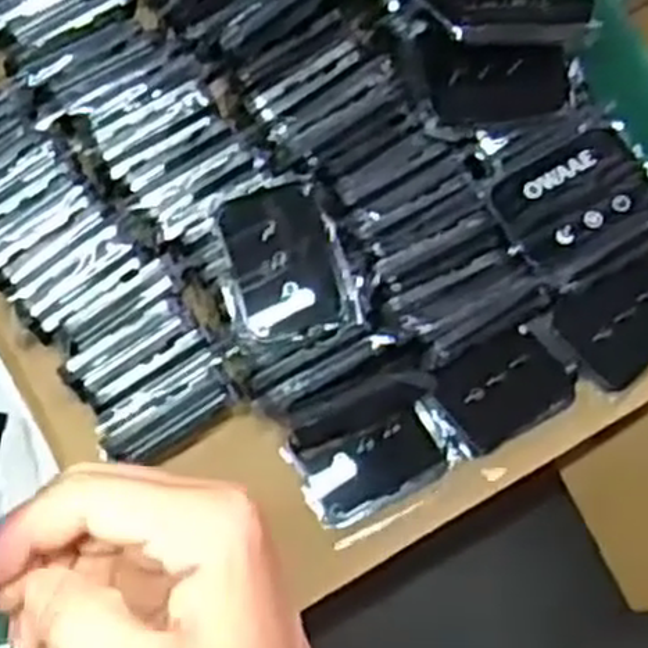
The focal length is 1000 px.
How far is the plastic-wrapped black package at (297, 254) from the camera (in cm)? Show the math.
Opposite edges: (262, 188), (302, 337)
Physical span ≈ 8.8 cm
Span in the image = √((302 - 262)² + (337 - 188)²) = 154 px
Distance = focal length · physical span / span in the image = 1000 · 8.8 / 154 = 57.1 cm
